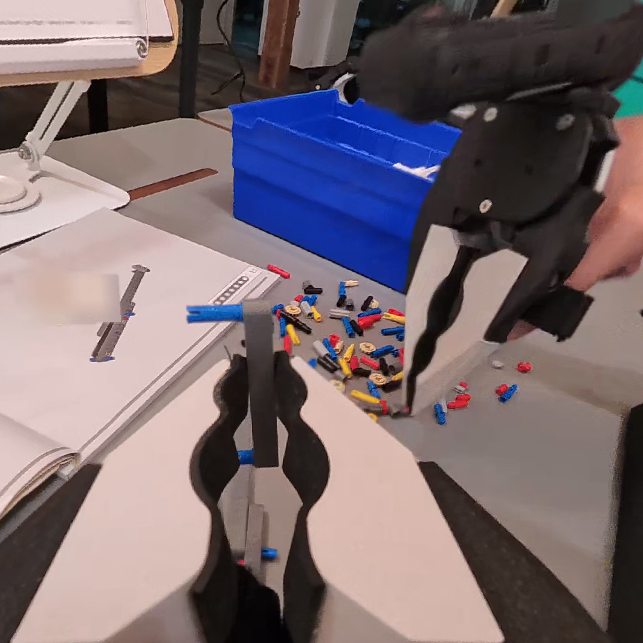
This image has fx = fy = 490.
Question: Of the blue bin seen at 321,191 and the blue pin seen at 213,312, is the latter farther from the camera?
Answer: no

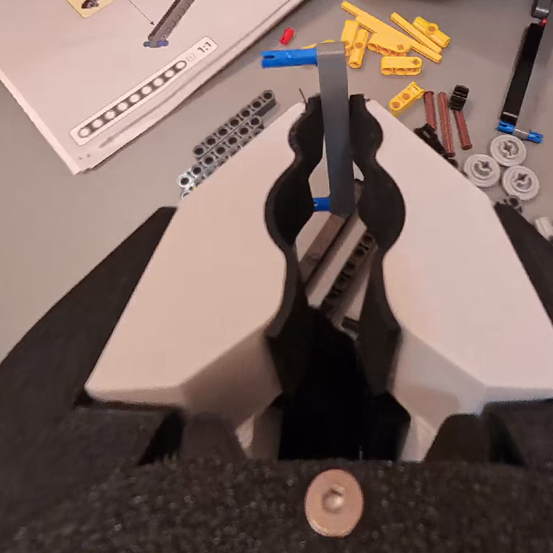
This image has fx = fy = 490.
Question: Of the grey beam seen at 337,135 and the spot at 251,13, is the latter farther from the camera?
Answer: yes

